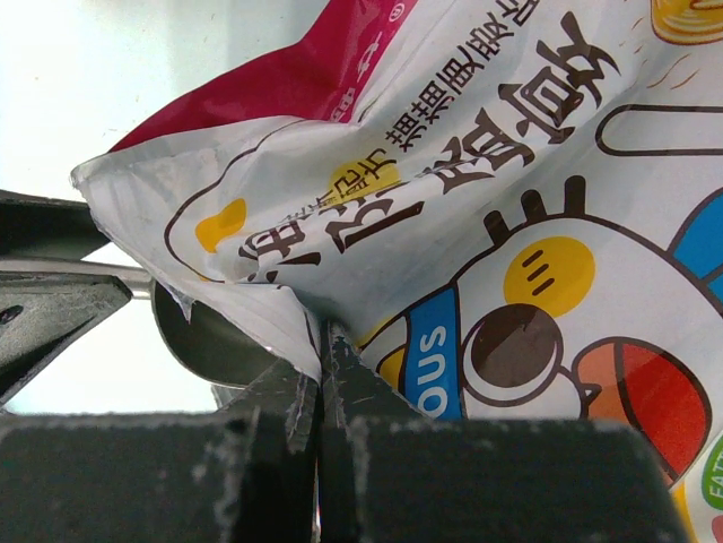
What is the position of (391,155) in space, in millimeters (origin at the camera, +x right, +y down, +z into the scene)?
(11, -44, 188)

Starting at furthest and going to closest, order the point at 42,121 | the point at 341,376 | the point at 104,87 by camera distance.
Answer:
the point at 42,121
the point at 104,87
the point at 341,376

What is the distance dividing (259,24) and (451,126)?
17.4 cm

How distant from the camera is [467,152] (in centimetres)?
19.6

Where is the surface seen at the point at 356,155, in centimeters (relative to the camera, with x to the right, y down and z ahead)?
(-0.2, -4.3, 18.3)

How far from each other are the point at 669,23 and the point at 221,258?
0.203m

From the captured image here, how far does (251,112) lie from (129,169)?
56 mm

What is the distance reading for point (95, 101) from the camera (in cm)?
35.7

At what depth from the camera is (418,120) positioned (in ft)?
0.634

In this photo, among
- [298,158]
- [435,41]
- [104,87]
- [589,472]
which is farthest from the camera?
[104,87]

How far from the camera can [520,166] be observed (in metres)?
0.195

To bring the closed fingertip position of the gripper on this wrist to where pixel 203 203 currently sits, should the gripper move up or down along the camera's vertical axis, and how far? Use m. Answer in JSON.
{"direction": "up", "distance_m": 0.041}

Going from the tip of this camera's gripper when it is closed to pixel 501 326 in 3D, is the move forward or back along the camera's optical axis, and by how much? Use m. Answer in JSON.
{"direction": "forward", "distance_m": 0.031}

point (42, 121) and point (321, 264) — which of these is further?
point (42, 121)

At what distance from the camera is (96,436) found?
3.2 centimetres

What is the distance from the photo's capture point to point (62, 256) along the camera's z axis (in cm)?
20.9

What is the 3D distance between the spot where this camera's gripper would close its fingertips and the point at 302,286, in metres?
0.014

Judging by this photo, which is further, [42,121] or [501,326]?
[42,121]

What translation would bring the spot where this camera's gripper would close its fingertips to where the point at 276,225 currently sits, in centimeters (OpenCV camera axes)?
(-1.6, -3.3, 0.9)

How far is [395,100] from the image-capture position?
191 mm

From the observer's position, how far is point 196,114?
0.605 feet

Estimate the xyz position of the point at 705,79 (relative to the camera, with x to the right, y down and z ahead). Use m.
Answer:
(0.134, -0.075, 0.200)

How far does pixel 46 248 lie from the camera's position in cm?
20.4

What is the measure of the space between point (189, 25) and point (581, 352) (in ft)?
1.005

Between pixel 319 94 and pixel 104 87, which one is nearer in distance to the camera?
pixel 319 94

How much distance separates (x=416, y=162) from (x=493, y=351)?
7.6cm

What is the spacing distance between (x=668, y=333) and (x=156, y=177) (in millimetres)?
186
